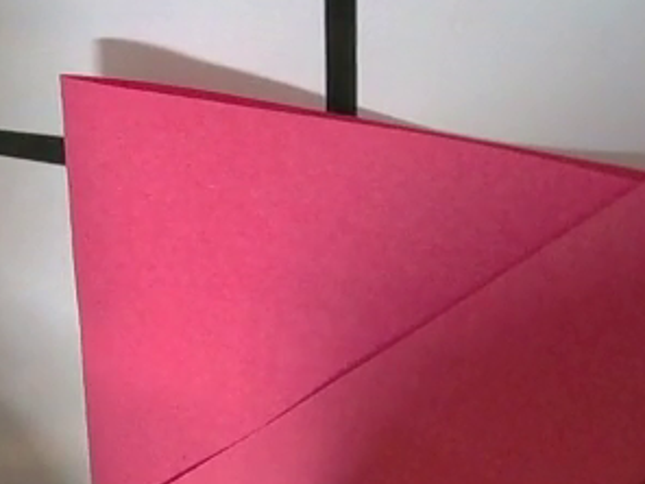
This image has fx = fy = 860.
Relative to the camera, the surface at <619, 166> sits at a depth of 6.2 cm.
The depth of the surface at <280, 472> is 9.3 cm.
The distance from the camera to the surface at <432, 190> is 7.3 cm.
The 3D distance between the surface at <380, 16> and the surface at <619, 166> comes to 2.5 cm.
